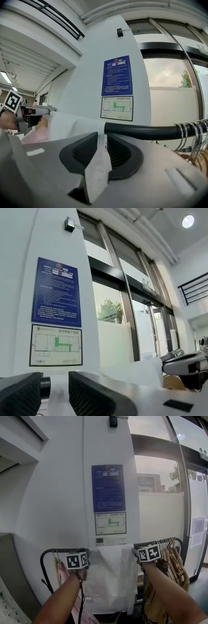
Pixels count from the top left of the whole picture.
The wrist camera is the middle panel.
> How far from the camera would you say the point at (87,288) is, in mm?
799
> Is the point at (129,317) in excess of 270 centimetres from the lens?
No.
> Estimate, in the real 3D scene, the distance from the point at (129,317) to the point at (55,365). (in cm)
135.3
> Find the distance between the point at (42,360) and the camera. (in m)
0.433
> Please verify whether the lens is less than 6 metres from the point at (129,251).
Yes.
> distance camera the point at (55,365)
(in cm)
46.8
